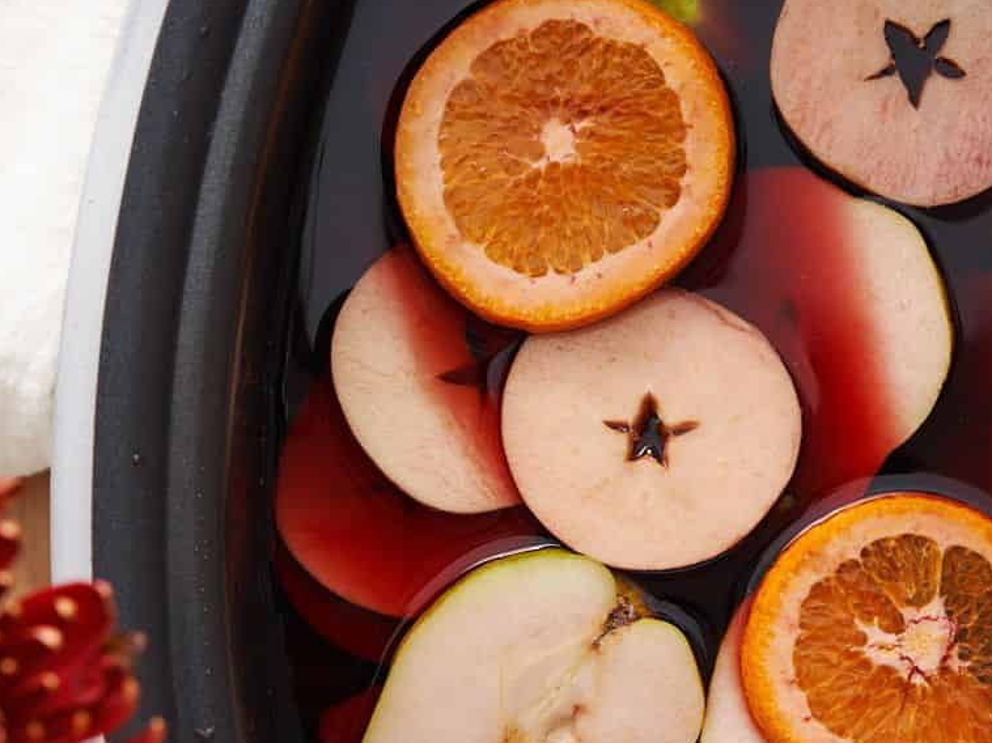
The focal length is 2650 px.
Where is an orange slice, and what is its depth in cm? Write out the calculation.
Position in the image: (562, 155)
Opposite edges: (454, 293), (668, 20)
Size in pixels = sqrt((668 - 454)^2 + (293 - 20)^2) = 347 px
True size: about 8.0 cm
Depth = focal length * true size / size in pixels = 2650 * 8.0 / 347 = 61.1 cm
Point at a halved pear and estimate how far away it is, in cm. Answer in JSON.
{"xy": [522, 734], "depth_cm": 62.6}
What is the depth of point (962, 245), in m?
0.64
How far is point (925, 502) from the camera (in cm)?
61.8
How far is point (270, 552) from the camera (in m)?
0.62
